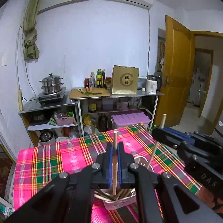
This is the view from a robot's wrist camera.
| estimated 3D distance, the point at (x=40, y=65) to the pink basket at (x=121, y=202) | 163.4 cm. |
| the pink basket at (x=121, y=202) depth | 21.4 cm. |
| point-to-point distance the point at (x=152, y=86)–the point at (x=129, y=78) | 33.5 cm. |
